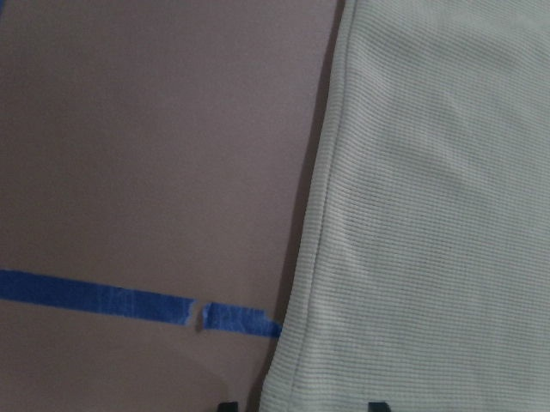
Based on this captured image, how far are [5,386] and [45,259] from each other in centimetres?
4.2

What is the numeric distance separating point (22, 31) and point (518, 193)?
227mm

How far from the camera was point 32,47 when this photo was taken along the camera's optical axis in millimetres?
139

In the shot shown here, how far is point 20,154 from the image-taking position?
13.5 cm

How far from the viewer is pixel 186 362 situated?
147 mm

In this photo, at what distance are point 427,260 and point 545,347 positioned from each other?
3.24 inches

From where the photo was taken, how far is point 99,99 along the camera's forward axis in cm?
14.5

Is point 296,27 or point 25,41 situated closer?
point 25,41

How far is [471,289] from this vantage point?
18.7 cm

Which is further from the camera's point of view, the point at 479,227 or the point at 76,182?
the point at 479,227

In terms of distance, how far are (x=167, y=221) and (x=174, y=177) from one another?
0.017 meters

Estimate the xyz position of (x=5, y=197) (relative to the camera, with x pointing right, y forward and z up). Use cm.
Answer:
(-9.0, 13.3, 0.4)

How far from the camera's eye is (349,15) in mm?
178

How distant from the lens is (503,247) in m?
0.195

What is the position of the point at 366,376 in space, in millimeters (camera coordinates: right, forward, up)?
(38, 166, -70)

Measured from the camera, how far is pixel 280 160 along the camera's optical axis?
166mm

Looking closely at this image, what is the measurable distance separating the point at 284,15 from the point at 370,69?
0.146 feet

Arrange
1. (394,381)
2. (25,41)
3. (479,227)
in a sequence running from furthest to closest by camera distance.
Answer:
(479,227)
(394,381)
(25,41)

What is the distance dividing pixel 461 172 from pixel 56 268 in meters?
0.176

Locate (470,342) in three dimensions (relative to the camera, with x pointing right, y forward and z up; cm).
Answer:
(9.0, 18.4, -6.2)

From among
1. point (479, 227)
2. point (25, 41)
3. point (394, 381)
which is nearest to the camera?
point (25, 41)

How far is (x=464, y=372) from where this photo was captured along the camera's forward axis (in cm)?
18.2

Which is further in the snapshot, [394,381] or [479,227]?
[479,227]
